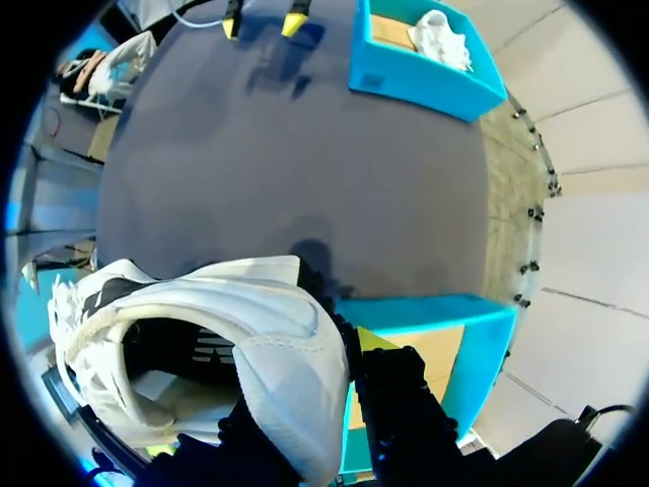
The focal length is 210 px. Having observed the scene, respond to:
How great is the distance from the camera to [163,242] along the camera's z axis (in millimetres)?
313

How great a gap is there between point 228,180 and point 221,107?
16.8 cm

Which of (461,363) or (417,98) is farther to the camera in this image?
(461,363)

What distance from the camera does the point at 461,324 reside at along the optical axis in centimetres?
24.9

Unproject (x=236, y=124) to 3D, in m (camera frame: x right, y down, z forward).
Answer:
(-0.191, -0.235, 0.317)

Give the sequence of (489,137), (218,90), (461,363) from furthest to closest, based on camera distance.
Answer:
1. (489,137)
2. (461,363)
3. (218,90)

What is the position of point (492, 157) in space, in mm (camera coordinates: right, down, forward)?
(1190, -713, 1232)

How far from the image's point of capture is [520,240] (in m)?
1.340

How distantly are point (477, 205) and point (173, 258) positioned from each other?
2.076 feet

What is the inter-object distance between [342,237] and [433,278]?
0.647 ft

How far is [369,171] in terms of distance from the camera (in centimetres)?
35.6

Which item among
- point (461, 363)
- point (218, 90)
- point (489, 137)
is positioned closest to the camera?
point (218, 90)

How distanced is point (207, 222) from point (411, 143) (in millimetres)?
407

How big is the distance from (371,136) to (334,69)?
184 millimetres

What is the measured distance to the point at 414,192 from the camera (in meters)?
0.370

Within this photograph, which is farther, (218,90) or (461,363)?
(461,363)

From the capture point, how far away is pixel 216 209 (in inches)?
12.84

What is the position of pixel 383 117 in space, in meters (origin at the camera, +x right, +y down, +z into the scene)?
(0.087, -0.257, 0.352)

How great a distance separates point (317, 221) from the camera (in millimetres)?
351

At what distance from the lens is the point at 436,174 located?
0.374 m

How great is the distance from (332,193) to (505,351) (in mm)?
431

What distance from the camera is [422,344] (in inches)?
15.36
